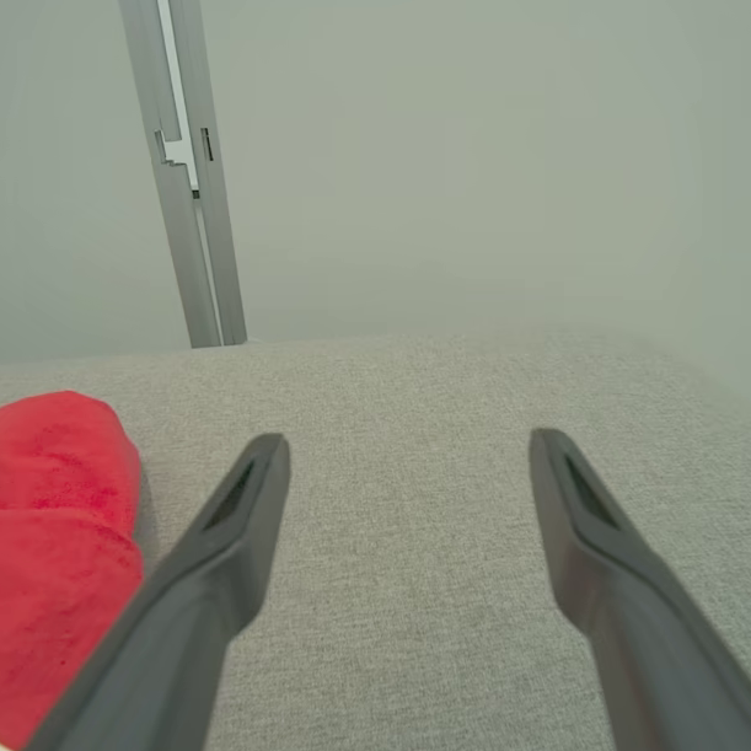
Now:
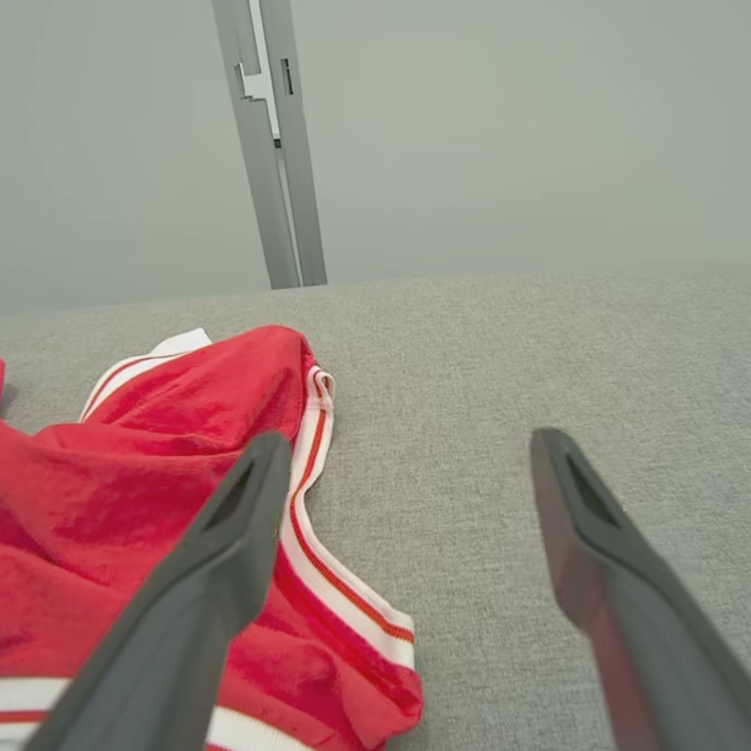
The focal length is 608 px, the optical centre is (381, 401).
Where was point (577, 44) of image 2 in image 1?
[478, 126]
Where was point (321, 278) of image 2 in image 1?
[241, 337]
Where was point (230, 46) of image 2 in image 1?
[151, 112]
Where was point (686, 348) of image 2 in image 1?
[558, 412]
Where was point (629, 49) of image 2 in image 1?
[526, 132]
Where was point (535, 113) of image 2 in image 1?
[442, 186]
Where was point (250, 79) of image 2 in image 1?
[170, 145]
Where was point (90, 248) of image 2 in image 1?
[4, 302]
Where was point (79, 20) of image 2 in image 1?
[0, 83]
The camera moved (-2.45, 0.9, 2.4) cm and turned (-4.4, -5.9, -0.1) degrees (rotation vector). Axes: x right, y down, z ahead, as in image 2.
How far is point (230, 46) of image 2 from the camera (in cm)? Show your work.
In image 1: (151, 112)
Lens distortion: small
With the camera's turn undone = (151, 112) rotated by (4.4, 5.9, 0.1) degrees = (213, 63)
Disparity in x = 213 - 230 = -17 px
Pixels from centre = 213 - 381 = -168 px
Depth = (focal length * move right - pixels from centre * move ahead) / disparity = (608 * (-2.45) - (-168) * 2.4) / (-17) = (-1489.6 - (-403.2)) / (-17) = -1086.4 / (-17) = 63.9 cm
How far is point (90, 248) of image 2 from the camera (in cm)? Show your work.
In image 1: (4, 302)
Lens distortion: small
With the camera's turn undone = (4, 302) rotated by (4.4, 5.9, 0.1) degrees = (81, 260)
Disparity in y = 260 - 248 = 12 px
Pixels from centre = 260 - 401 = -141 px
Depth = (focal length * move down - pixels from centre * move ahead) / disparity = (608 * 0.9 - (-141) * 2.4) / 12 = (547.2 - (-338.4)) / 12 = 885.6 / 12 = 73.8 cm
